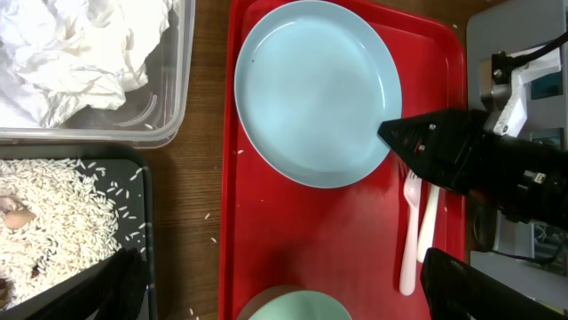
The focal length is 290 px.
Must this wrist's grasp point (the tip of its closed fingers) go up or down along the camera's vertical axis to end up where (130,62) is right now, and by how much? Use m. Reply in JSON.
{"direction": "up", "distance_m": 0.107}

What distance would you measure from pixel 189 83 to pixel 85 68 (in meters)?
0.08

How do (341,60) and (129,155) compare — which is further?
(341,60)

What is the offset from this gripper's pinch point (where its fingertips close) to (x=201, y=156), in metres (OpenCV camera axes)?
(-0.075, -0.038, 0.166)

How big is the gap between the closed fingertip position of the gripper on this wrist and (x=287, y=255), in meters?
0.20

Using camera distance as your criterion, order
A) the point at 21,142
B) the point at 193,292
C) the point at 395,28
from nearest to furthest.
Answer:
the point at 21,142 < the point at 193,292 < the point at 395,28

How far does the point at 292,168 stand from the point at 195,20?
163 mm

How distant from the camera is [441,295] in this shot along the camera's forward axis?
83 mm

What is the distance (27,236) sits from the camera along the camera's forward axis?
0.689ft

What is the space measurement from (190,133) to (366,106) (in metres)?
0.19

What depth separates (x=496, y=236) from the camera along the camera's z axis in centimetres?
35.5

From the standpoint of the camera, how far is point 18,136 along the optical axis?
18.5cm

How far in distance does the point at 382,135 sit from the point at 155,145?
219 mm

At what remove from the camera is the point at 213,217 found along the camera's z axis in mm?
264

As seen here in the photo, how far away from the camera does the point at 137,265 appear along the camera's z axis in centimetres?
9.0

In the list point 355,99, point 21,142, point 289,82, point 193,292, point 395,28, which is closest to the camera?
point 21,142

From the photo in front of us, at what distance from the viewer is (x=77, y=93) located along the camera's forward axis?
0.21 metres

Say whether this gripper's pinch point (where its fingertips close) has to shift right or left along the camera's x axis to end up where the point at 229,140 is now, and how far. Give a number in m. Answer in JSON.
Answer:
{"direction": "left", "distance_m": 0.049}

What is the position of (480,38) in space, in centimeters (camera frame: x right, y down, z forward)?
(25.5, -15.9, 37.0)

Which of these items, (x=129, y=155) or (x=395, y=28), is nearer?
(x=129, y=155)

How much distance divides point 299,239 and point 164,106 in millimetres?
179

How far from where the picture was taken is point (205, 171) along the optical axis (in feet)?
0.86

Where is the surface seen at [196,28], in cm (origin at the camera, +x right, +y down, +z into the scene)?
(-8.1, -12.1, 26.3)

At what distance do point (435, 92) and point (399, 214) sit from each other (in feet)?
0.53

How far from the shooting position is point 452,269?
7.8 centimetres

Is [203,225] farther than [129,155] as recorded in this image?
Yes

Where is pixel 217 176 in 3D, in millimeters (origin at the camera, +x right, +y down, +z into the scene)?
(-62, 14, 267)
